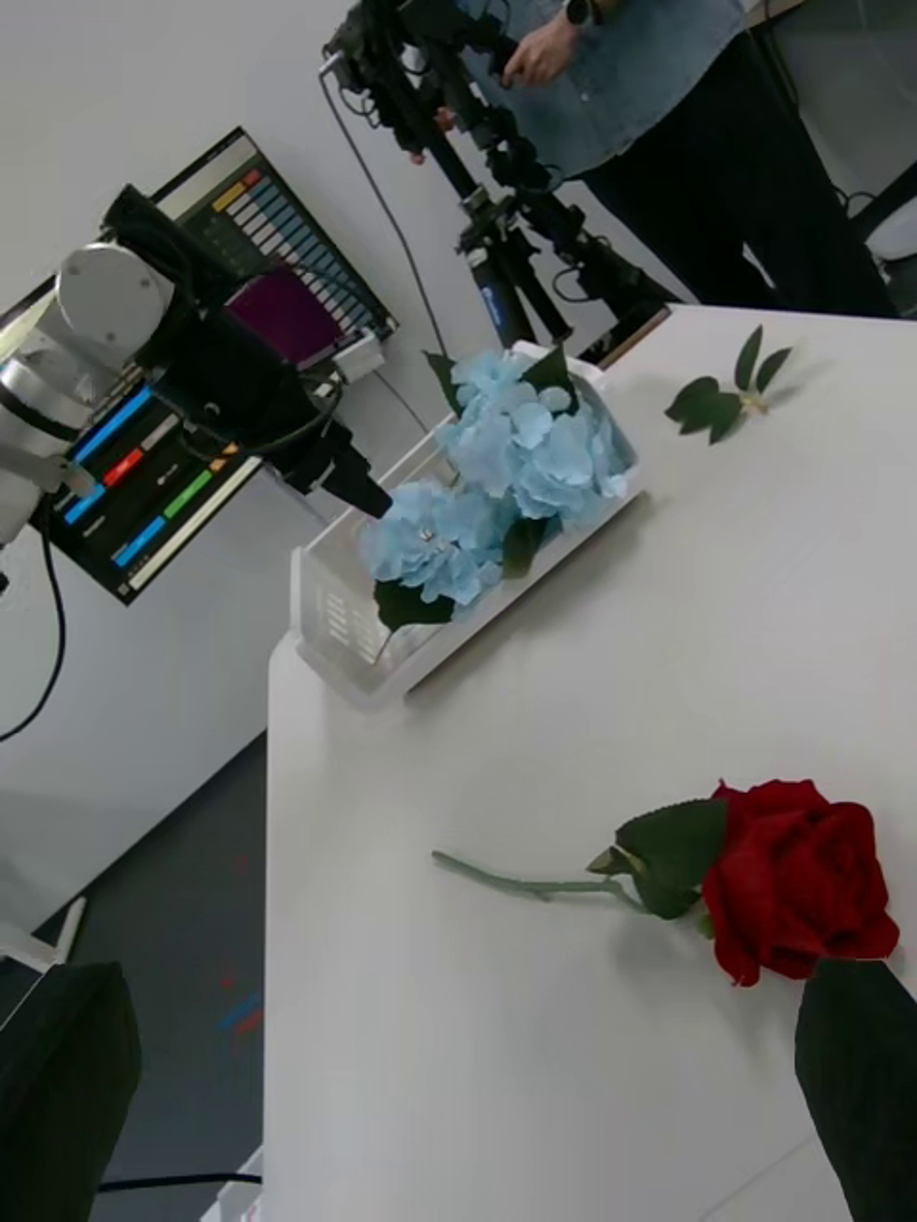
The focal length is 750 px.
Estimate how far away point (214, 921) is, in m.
2.250
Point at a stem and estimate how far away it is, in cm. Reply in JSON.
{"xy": [530, 888], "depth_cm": 46.5}
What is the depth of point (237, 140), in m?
1.926
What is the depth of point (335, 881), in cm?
61.3
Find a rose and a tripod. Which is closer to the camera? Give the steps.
Rose: at (788, 875), depth ~ 30.2 cm
Tripod: at (371, 48), depth ~ 96.8 cm
Comparison: 30.2 < 96.8
Closer to the camera: rose
